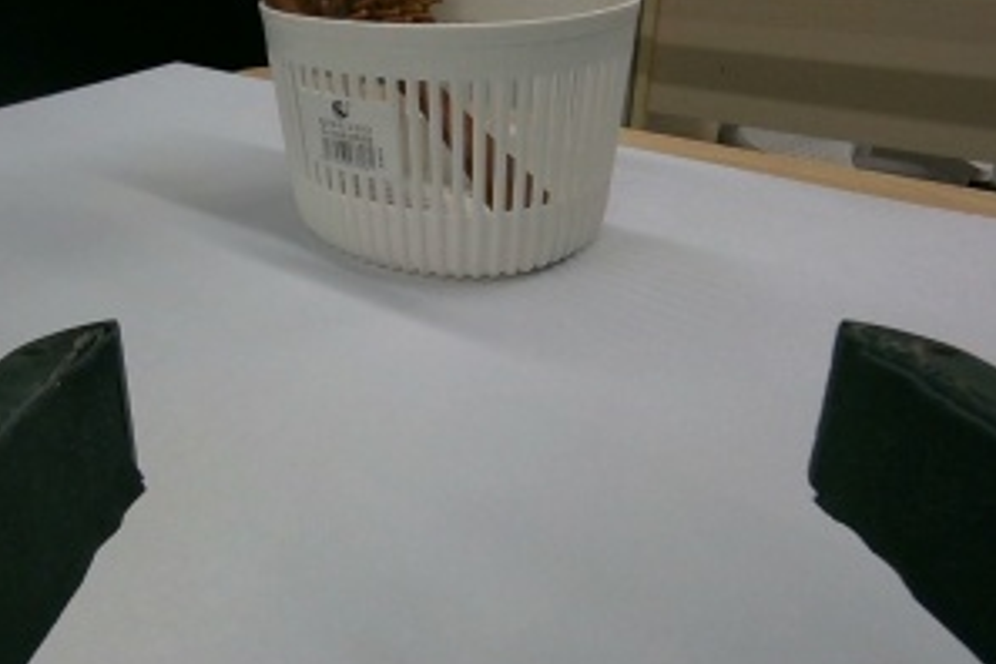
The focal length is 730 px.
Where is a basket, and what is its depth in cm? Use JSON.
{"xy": [451, 119], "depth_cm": 26.1}
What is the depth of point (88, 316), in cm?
28.5
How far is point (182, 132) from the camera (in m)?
0.491
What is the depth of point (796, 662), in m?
0.152
